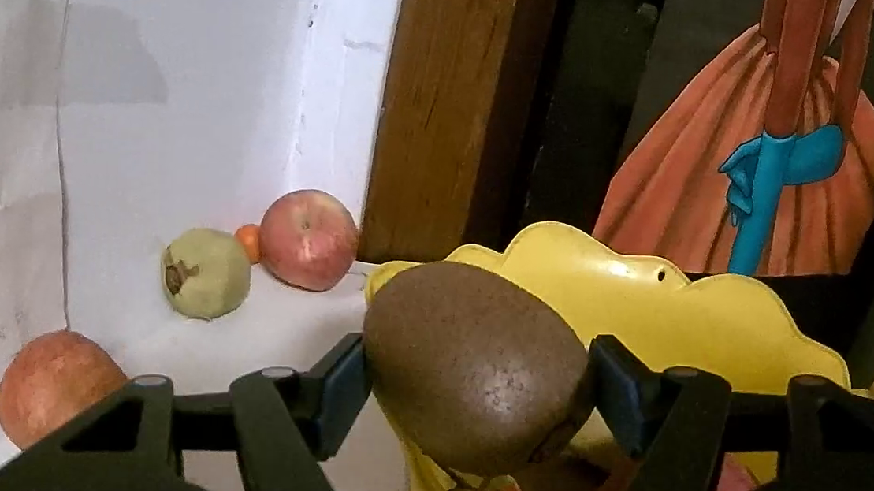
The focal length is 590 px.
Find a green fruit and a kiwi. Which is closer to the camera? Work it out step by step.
Green fruit: pixel (205, 263), depth ≈ 30.5 cm
Kiwi: pixel (485, 377), depth ≈ 12.0 cm
Depths: 12.0 < 30.5
Closer to the camera: kiwi
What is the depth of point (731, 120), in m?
0.688
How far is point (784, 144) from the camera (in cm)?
73.2
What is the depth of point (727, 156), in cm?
70.9
